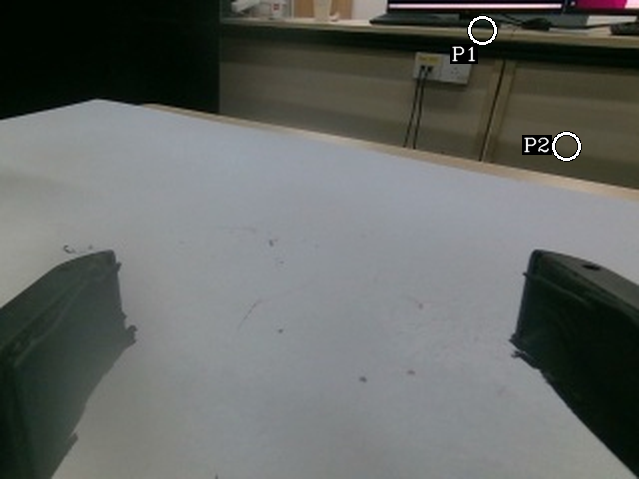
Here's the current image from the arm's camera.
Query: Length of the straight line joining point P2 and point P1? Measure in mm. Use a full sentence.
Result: The vector from point P2 to point P1 has a length of 433 mm.
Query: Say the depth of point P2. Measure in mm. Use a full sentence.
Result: From where the picture was taken, point P2 is about 1387 mm away.
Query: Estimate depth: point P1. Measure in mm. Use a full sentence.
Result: Point P1 sits 1337 mm from the camera.
